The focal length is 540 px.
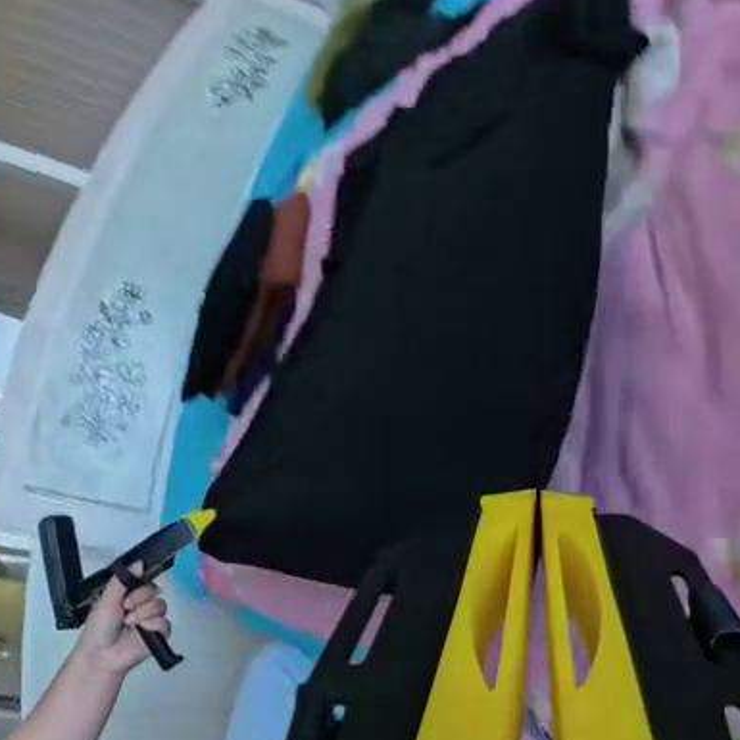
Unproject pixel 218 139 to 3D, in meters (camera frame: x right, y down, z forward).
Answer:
(-0.503, -0.729, 1.687)

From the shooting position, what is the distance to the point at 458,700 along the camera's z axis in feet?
0.213

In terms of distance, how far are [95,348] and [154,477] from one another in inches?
14.89

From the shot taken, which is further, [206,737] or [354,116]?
[206,737]

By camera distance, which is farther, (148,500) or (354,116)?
(148,500)

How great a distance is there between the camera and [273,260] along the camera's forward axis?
0.894 m

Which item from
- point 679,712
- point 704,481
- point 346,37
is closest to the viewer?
point 679,712

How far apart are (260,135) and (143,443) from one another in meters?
1.008

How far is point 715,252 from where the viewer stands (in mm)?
245

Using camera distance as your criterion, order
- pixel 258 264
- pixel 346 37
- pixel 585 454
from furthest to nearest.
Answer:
pixel 346 37
pixel 258 264
pixel 585 454

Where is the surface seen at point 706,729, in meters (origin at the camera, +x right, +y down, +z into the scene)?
(0.042, 0.046, 0.049)

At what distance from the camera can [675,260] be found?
267 millimetres

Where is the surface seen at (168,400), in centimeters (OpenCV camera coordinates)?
(-55.1, 6.4, 147.0)

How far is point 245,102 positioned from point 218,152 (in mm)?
220

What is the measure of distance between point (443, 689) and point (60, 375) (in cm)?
156.2

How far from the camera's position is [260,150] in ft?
5.678

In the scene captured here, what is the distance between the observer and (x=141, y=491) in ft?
4.563

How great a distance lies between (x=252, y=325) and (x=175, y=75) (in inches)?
50.41

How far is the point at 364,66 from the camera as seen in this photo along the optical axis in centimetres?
108.8

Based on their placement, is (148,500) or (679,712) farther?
(148,500)

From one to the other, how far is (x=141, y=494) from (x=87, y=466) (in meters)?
0.162

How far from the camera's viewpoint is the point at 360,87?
3.565 ft

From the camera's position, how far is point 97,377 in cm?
141.6
